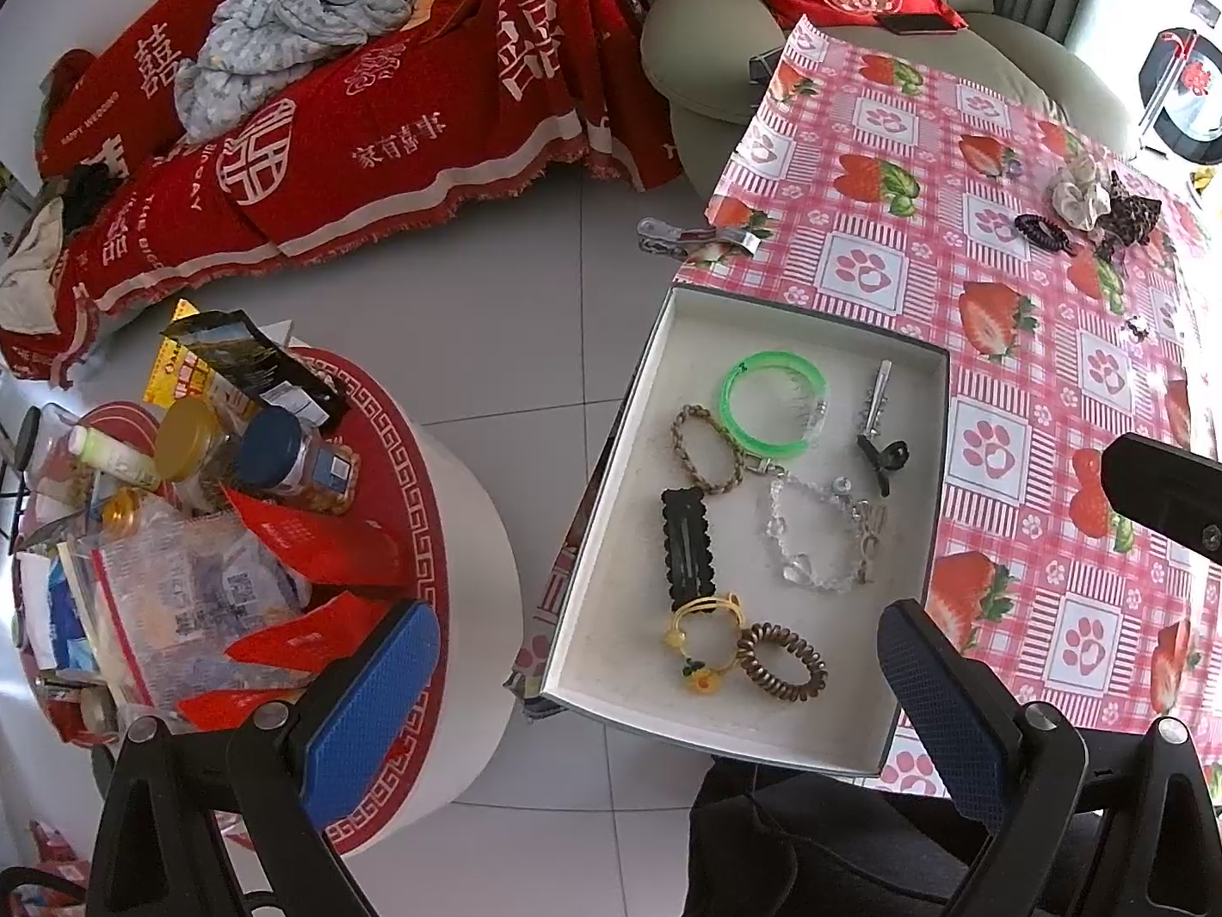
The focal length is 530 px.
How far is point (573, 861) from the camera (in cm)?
71.7
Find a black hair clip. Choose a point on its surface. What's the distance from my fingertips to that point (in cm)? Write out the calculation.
Where the fingertips would meet: at (657, 588), depth ≈ 13.1 cm
Black hair clip: at (683, 508), depth ≈ 33.6 cm
Forward = object depth − fingertip depth = 33.6 − 13.1 = 20.5 cm
Right of the fingertips ≈ 1.6 cm
Down from the fingertips ≈ 0.2 cm
Straight-line distance = √(forward² + right² + down²) = √(20.5² + 1.6² + 0.2²) = 20.6 cm
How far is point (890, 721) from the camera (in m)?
0.266
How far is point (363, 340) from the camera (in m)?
1.076
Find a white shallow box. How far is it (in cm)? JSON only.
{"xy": [611, 667], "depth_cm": 31.2}
